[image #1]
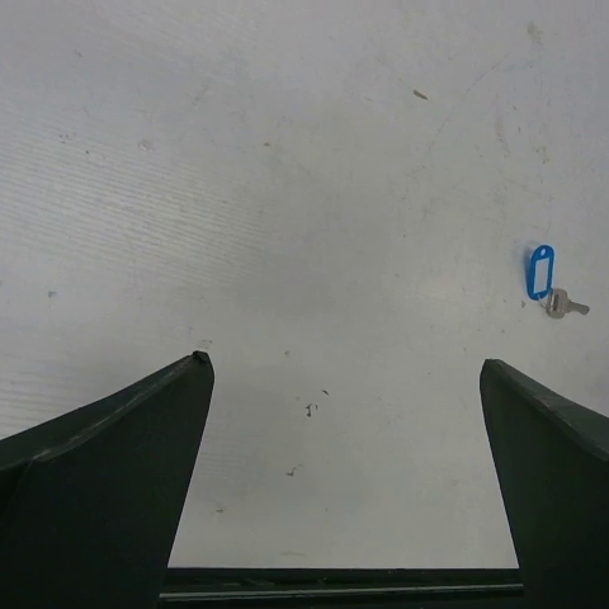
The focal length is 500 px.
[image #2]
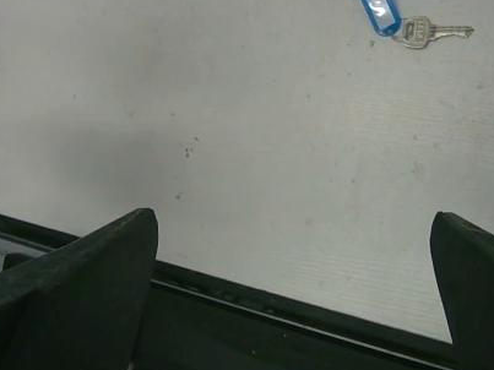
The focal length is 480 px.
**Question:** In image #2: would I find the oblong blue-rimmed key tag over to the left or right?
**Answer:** right

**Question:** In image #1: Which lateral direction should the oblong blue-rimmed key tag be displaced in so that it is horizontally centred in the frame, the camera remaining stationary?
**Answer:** left

